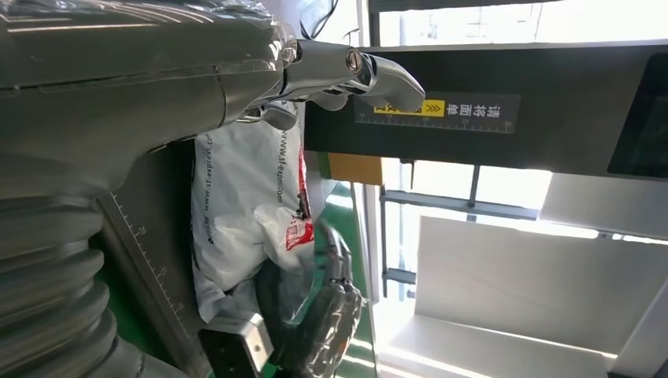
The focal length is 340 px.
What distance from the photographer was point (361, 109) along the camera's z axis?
1.441 ft

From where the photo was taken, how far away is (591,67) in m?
0.331
